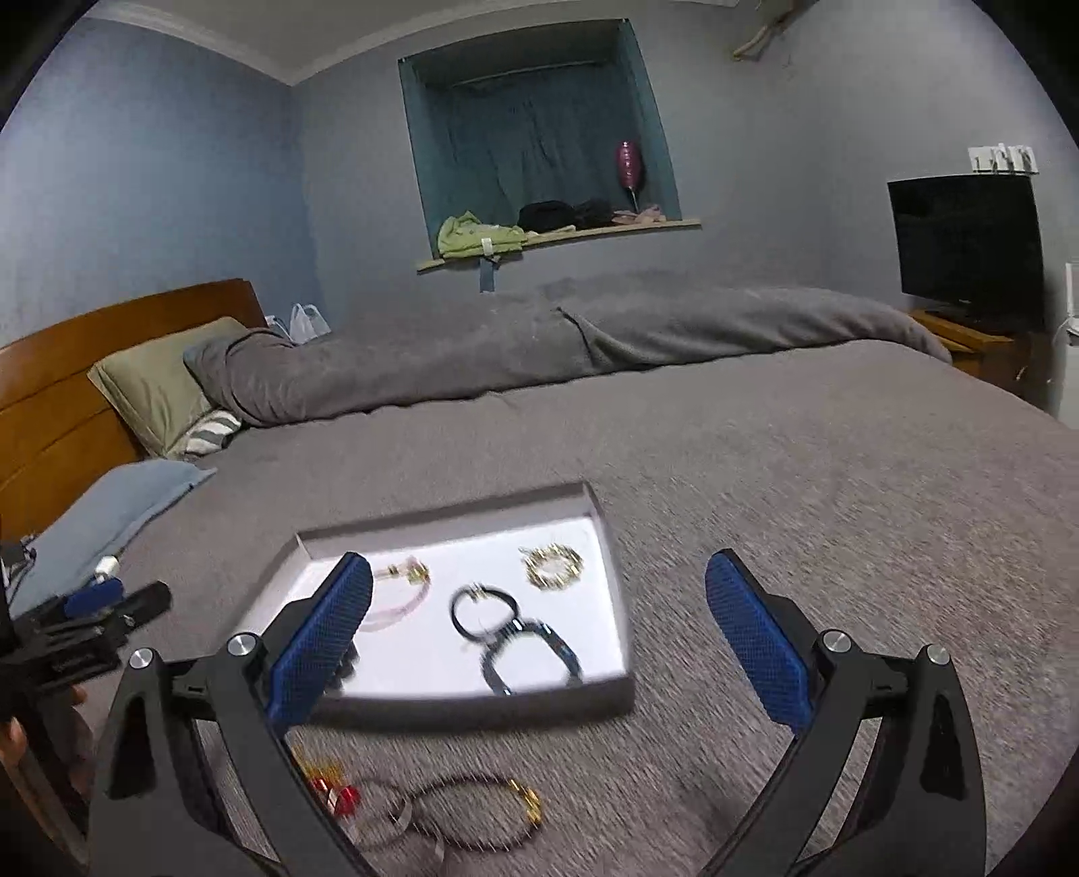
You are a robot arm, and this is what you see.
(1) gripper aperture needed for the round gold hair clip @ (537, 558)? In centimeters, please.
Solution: 4.2 centimeters
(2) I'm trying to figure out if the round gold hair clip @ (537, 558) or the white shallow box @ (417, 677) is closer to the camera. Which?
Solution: The white shallow box
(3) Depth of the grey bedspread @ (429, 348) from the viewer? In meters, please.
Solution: 0.855 meters
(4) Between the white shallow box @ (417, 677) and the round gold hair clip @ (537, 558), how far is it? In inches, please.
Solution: 5.1 inches
